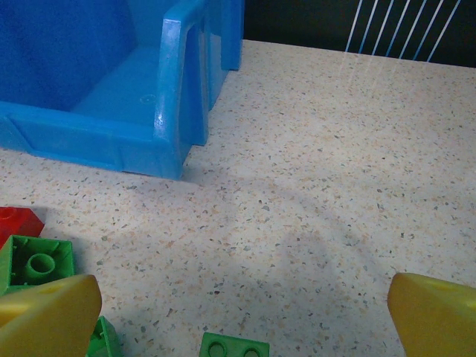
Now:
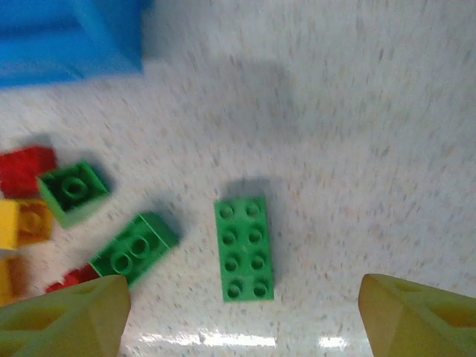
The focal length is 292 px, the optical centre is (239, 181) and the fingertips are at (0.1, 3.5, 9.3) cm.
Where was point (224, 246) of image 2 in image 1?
out of view
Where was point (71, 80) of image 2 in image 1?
[108, 168]
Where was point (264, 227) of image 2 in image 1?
out of view
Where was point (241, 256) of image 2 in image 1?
out of view
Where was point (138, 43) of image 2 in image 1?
[183, 160]
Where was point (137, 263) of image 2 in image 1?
out of view
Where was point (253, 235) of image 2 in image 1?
out of view
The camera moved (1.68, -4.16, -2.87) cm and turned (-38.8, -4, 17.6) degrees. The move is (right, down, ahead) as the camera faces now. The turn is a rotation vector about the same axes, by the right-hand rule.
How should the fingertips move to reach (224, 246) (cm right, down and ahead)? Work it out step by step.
In image 1: out of view, so can't triangulate
Depth ≈ 17.8 cm
Right of the camera = (x − centre x) × depth ÷ focal length = (224 − 239) × 17.8 ÷ 292 = -0.9 cm
Down from the camera = (y − centre y) × depth ÷ focal length = (246 − 181) × 17.8 ÷ 292 = 4.0 cm
From the fingertips = (right, down, depth) − fingertips = (-0.9, 4.0, 17.8) − (0.1, 3.5, 9.3) = (-1.0, 0.5, 8.5) cm
Between the fingers? no
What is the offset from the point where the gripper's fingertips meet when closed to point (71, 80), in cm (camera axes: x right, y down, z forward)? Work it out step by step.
In image 1: (108, 168)
Lens distortion: small
With the camera's turn undone = (108, 168) rotated by (38.8, 4, -17.6) degrees = (70, -11)
Disparity in y = -11 − 80 = -91 px
Pixels from centre = -11 − 181 = -192 px
Depth = (focal length × move down − pixels from centre × move ahead) ÷ disparity = (292 × (-4.16) − (-192) × (-2.87)) ÷ (-91) = (-1214.72 − 551.04) ÷ (-91) = -1765.76 ÷ (-91) = 19.4 cm
Right of the camera ≈ -11.4 cm
Down from the camera ≈ -6.8 cm
From the fingertips = (right, down, depth) − fingertips = (-11.4, -6.8, 19.4) − (0.1, 3.5, 9.3) = (-11.5, -10.3, 10.1) cm
Between the fingers? no
